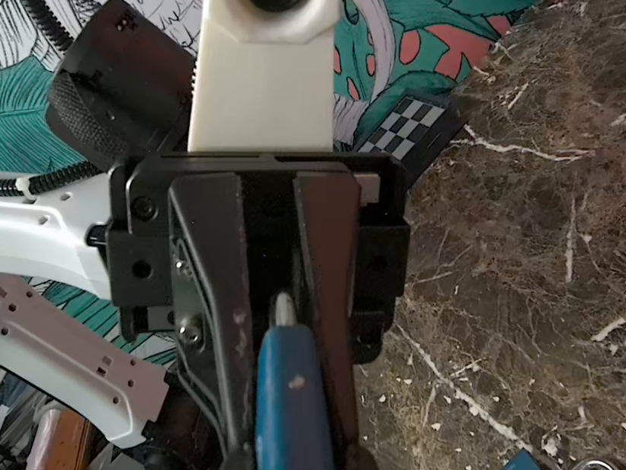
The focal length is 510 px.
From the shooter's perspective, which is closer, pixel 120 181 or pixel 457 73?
pixel 120 181

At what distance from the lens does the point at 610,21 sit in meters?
0.580

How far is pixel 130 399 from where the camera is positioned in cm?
46.8

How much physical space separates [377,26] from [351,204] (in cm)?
65.1

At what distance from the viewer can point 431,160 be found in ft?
2.212

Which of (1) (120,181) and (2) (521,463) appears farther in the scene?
(2) (521,463)

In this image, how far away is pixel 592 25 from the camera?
600 millimetres

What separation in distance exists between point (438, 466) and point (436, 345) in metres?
0.103

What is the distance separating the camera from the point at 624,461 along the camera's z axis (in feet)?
1.125

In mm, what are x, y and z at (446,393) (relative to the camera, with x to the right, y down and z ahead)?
(114, 126, 464)

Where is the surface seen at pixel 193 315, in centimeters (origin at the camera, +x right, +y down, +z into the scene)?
(-3.2, 1.9, 13.6)

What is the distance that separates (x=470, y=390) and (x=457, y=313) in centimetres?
7.6

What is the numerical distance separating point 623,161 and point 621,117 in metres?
0.056

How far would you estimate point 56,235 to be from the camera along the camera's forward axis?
29.4cm

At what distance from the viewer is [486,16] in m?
0.764

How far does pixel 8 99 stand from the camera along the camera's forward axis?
25.53 inches

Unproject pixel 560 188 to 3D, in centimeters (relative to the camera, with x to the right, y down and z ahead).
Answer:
(23.5, -4.3, 50.0)

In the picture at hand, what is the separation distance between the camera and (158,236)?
167 millimetres

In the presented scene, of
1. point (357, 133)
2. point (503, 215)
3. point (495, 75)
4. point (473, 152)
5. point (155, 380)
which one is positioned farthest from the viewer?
point (357, 133)

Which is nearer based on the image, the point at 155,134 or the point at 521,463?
the point at 155,134

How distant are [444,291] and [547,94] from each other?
0.834 ft

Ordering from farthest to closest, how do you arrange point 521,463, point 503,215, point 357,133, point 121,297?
point 357,133
point 503,215
point 521,463
point 121,297

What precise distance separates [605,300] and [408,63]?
463mm
